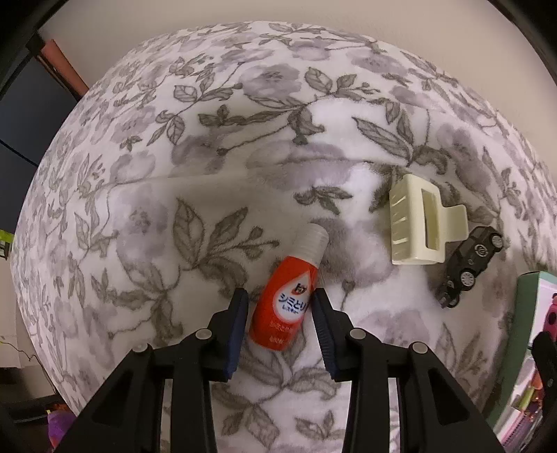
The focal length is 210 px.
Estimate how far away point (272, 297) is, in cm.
10.9
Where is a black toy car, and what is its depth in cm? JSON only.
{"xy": [457, 279], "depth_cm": 9.0}
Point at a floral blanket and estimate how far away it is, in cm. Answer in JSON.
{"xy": [177, 184], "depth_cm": 14.1}
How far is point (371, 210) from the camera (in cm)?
13.1
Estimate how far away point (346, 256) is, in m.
0.126
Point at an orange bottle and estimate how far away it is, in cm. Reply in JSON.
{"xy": [283, 302], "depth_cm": 10.7}
